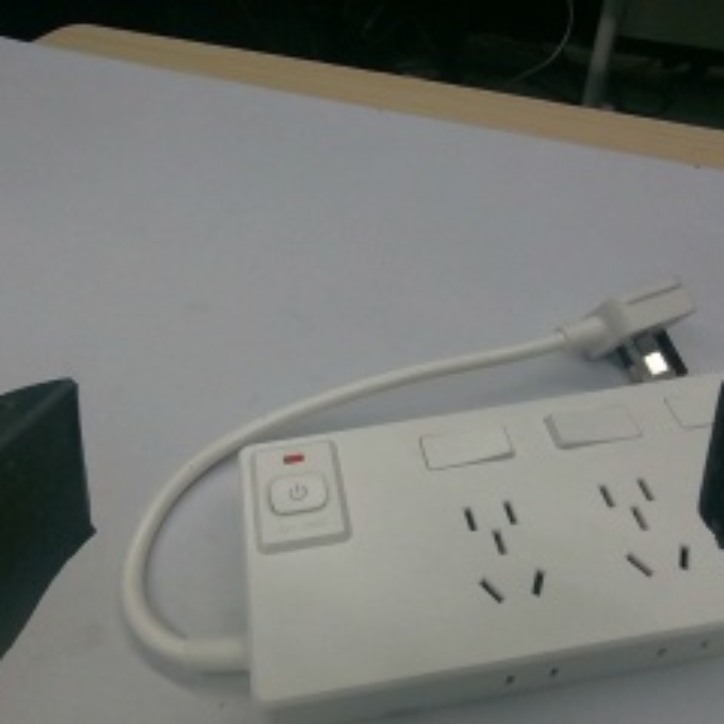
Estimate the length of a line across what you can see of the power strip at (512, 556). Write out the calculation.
True span: about 8.6 cm
Endpoints: (490, 411), (533, 685)
Span in pixels = sqrt((533 - 490)^2 + (685 - 411)^2) = 277 px
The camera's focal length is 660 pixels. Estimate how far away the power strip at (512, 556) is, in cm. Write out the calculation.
Distance = focal length * true span / span in pixels = 660 * 8.6 / 277 = 20.5 cm
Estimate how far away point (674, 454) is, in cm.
21.4
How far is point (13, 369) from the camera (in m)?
0.298
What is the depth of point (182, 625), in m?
0.210
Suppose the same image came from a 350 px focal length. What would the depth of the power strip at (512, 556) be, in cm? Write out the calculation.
Distance = focal length * true span / span in pixels = 350 * 8.6 / 277 = 10.9 cm
